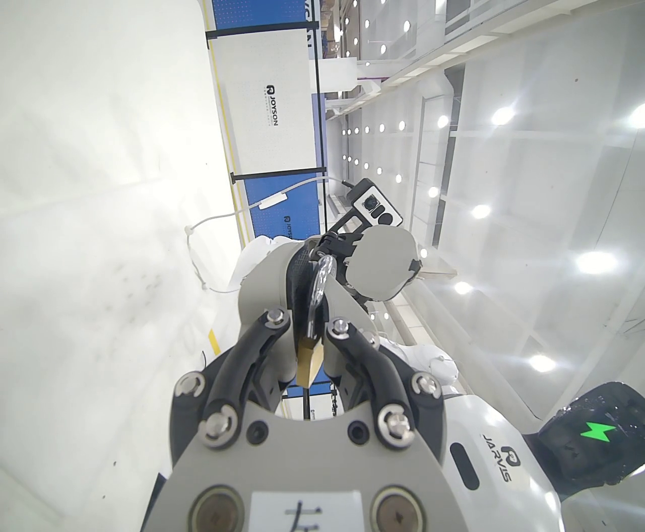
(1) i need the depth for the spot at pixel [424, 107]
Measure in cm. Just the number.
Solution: 822.9
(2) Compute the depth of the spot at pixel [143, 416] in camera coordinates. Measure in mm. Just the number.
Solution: 249
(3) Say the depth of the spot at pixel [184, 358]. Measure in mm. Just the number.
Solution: 353
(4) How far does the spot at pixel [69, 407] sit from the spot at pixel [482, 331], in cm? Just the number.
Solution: 967.9
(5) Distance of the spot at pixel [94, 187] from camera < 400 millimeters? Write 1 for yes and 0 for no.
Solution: 1
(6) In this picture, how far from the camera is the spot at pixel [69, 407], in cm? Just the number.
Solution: 16.4
